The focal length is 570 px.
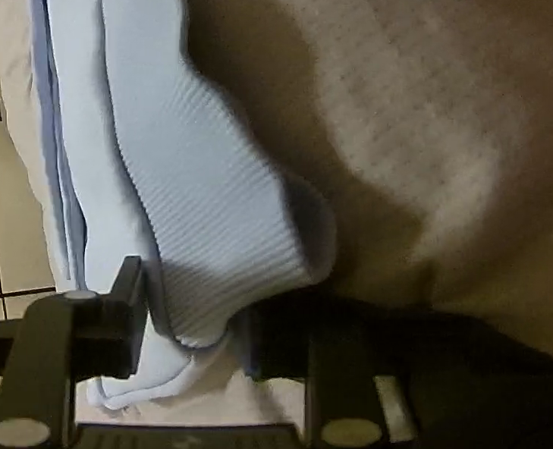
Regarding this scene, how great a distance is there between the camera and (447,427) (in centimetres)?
6.7

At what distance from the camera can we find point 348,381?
8.0cm

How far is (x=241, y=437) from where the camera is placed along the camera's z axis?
0.068m

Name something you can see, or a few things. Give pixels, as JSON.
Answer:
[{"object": "light blue garment", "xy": [114, 46]}, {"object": "grey-beige bed cover", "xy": [462, 29]}]

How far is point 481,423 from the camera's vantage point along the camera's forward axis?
0.220ft

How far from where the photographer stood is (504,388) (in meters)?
0.073

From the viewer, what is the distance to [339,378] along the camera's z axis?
0.082m

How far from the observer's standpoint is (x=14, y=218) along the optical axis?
1.954m
